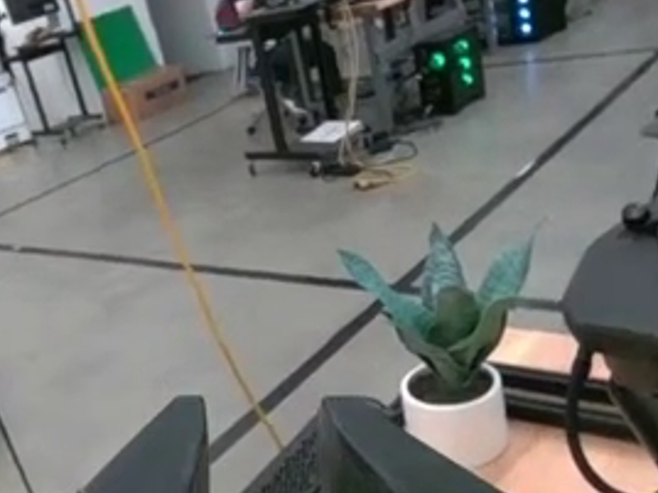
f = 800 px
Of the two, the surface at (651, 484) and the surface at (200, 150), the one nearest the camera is the surface at (651, 484).
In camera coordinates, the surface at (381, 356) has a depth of 271 centimeters.
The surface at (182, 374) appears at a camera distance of 281 centimeters.
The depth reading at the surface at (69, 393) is 281 centimeters.
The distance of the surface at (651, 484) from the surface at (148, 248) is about 356 centimeters.
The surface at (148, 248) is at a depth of 410 centimeters.
